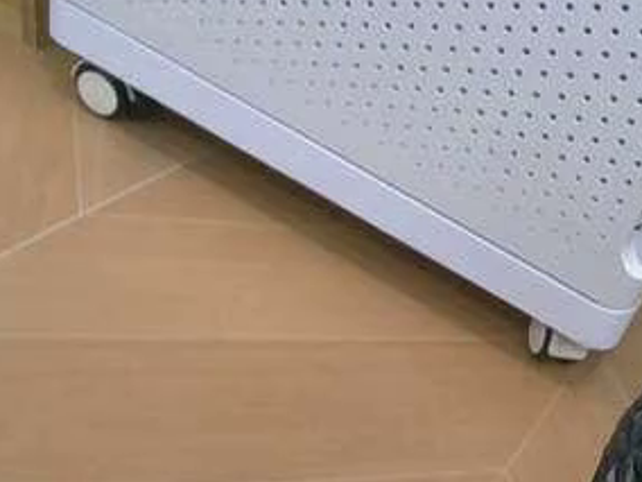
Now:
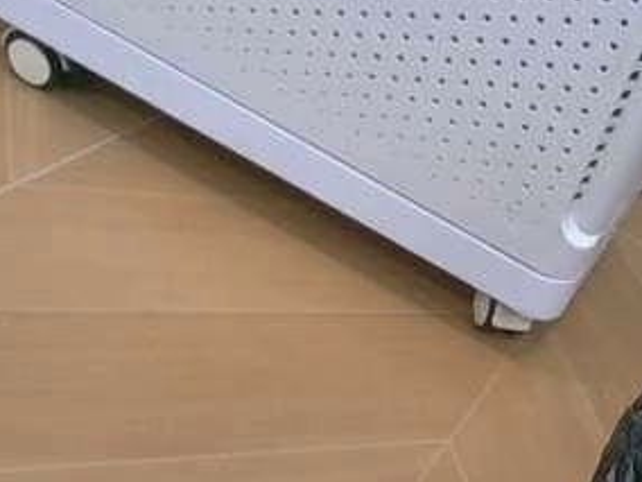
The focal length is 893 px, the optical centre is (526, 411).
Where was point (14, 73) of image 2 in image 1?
[83, 104]
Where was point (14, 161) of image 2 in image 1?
[82, 190]
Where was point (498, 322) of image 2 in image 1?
[554, 351]
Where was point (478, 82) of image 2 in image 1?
[540, 115]
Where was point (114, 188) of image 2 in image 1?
[177, 217]
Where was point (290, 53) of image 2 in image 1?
[354, 86]
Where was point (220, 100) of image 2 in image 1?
[283, 131]
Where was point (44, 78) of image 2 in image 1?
[111, 108]
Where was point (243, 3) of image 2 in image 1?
[309, 37]
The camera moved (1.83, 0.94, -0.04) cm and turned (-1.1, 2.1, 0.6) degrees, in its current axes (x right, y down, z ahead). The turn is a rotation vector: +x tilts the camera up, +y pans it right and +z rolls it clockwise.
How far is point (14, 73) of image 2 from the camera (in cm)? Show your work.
In image 1: (83, 104)
Lens distortion: too large to triangulate
Estimated depth ≈ 77.7 cm
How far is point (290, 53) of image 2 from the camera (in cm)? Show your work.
In image 1: (354, 86)
Lens distortion: small
Without the rotation = (354, 86) rotated by (1.1, -2.1, -0.6) degrees = (315, 66)
Shift in x = 315 - 290 = 25 px
Pixels from centre = 315 - 526 = -211 px
Depth = (focal length · move right - pixels from centre · move ahead) / shift = (893 · 1.83 - (-211) · (-0.04)) / 25 = (1634.19 - 8.44) / 25 = 1625.75 / 25 = 65.0 cm
